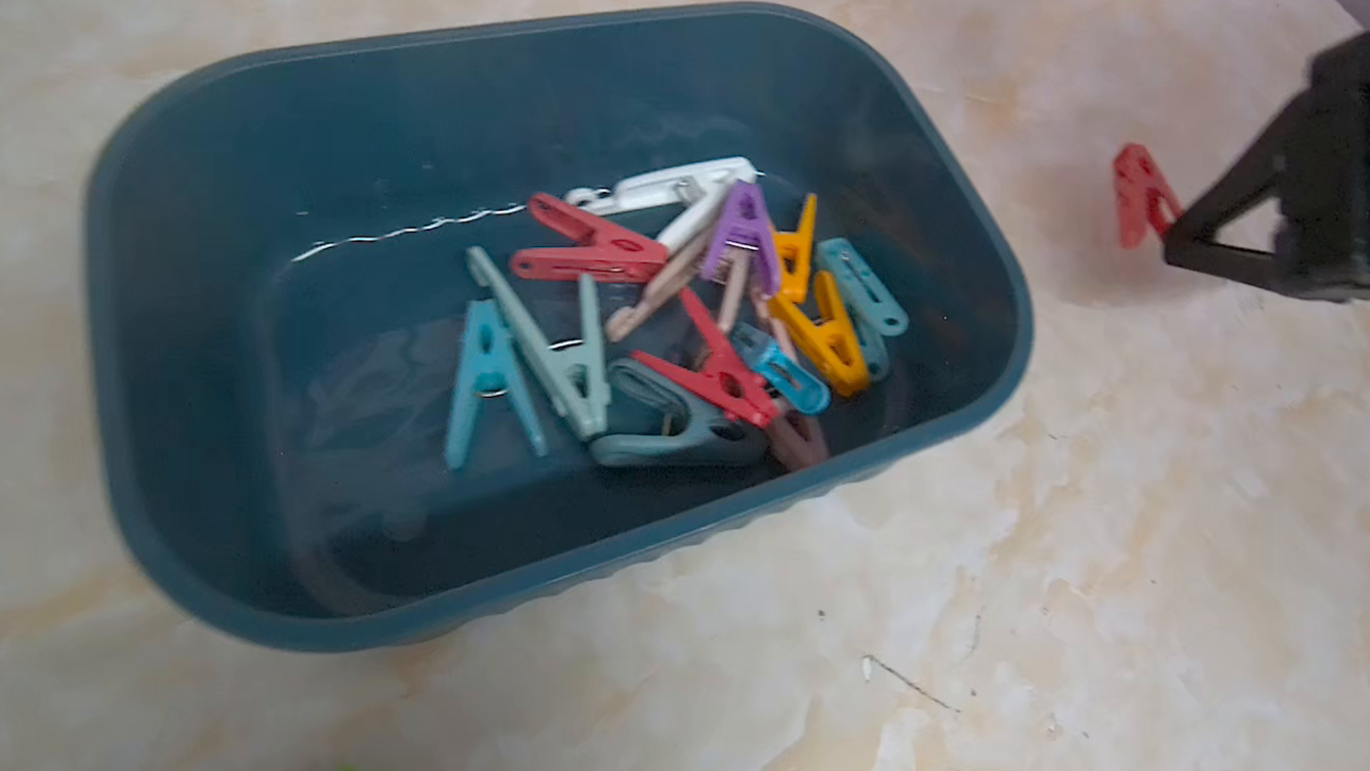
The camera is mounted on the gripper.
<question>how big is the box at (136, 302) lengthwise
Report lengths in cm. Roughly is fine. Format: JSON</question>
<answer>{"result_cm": 25}</answer>
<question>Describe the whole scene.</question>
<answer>A dark teal tub sits on a pale, marbled surface with a pile of colourful clothes pegs inside it. On the right, a black gripper is next to a red peg outside the tub.</answer>
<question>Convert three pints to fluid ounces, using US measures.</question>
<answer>48 US fluid ounces</answer>
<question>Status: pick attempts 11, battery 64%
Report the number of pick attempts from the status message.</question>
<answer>The status message lists 11 pick attempts.</answer>
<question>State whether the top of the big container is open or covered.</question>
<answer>The top of the container is open, with no lid on it.</answer>
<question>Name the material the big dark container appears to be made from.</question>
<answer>Plastic</answer>
